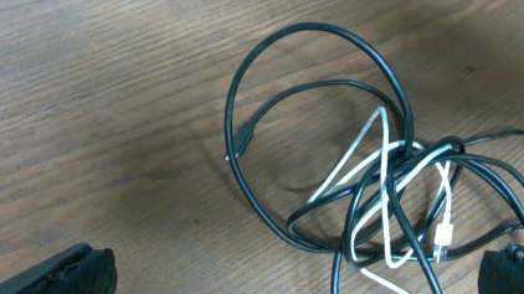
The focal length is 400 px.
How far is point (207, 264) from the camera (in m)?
0.265
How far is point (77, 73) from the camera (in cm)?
30.9
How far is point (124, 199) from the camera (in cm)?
27.5
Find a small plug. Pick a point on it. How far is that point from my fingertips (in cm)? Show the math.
Where the fingertips would meet: pixel (296, 268), depth ≈ 9.5 cm
Small plug: pixel (442, 237), depth ≈ 29.7 cm
Forward = object depth - fingertip depth = 29.7 - 9.5 = 20.2 cm
Right of the fingertips ≈ 10.5 cm
Down from the fingertips ≈ 4.9 cm
Straight-line distance = √(forward² + right² + down²) = √(20.2² + 10.5² + 4.9²) = 23.3 cm
